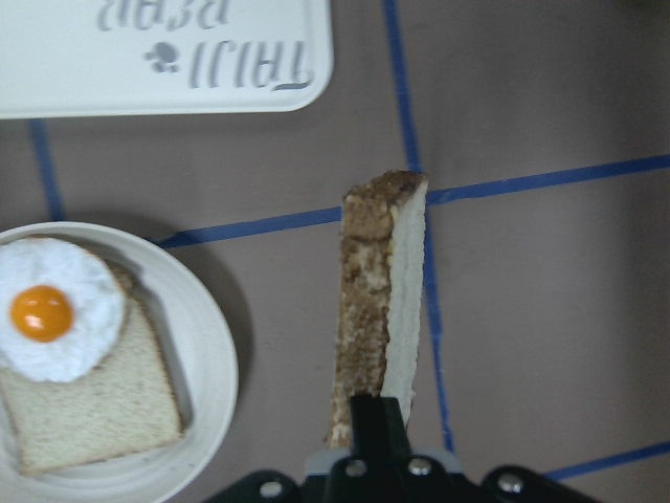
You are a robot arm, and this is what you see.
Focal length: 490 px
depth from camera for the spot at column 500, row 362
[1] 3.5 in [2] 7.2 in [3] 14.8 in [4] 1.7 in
3

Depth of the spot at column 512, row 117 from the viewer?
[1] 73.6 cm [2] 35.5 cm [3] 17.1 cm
2

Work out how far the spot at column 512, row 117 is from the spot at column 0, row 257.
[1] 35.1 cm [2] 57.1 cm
1

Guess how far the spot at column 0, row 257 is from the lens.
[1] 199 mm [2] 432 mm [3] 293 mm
3

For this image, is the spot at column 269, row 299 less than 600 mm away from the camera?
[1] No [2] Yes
2

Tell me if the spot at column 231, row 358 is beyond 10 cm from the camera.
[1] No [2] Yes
2

